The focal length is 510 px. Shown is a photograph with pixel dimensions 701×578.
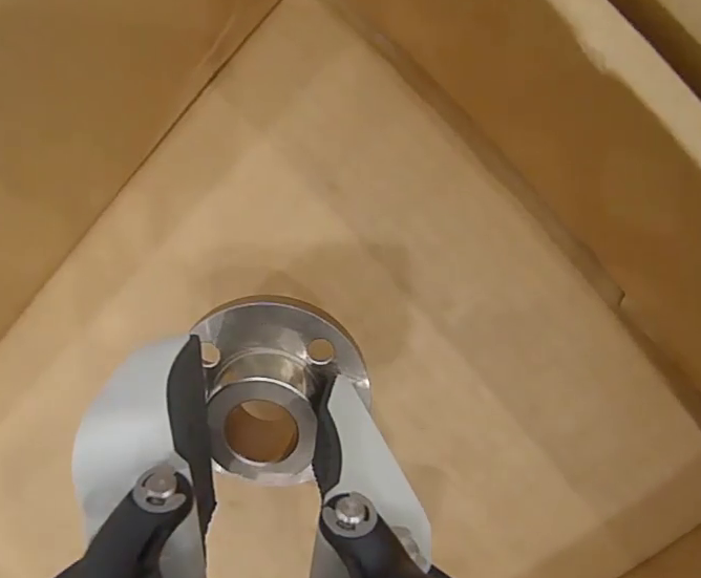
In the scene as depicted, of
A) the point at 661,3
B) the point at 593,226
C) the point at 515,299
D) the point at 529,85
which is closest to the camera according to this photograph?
the point at 661,3

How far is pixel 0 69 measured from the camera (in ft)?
0.365

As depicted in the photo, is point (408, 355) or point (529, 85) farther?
point (408, 355)

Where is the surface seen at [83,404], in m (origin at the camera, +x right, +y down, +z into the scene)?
(-0.096, 0.040, 0.165)

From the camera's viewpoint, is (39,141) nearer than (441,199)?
Yes

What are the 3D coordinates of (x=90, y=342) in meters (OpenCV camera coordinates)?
(-0.091, 0.017, 0.164)

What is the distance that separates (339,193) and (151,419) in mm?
97

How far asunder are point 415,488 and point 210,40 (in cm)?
14.7

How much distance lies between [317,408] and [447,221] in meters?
0.070

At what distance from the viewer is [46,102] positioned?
12.4cm

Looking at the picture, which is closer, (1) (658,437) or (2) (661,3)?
(2) (661,3)

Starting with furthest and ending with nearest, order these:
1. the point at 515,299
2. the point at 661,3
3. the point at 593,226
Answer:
the point at 515,299 > the point at 593,226 > the point at 661,3

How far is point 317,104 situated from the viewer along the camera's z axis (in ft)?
0.523

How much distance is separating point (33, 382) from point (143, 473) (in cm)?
12.1

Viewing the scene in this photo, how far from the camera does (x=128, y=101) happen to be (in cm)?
14.2

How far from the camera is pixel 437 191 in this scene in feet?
0.519

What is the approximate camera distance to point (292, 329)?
12.6cm

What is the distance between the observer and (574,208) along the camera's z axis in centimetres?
14.0

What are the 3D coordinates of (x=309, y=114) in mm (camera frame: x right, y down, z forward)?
(-13, -51, 159)

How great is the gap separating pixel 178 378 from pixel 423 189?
9.4cm

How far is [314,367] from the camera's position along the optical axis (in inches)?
4.94

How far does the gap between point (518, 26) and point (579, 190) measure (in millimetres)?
43

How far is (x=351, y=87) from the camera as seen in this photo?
159 millimetres
